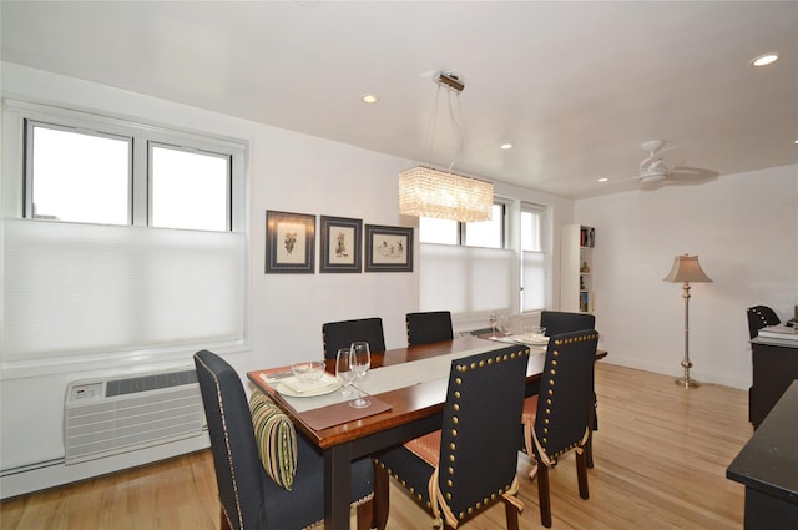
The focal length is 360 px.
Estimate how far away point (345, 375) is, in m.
1.614
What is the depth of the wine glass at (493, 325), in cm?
311.3
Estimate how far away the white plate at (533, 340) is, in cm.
269.9
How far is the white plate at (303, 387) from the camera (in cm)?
166.0
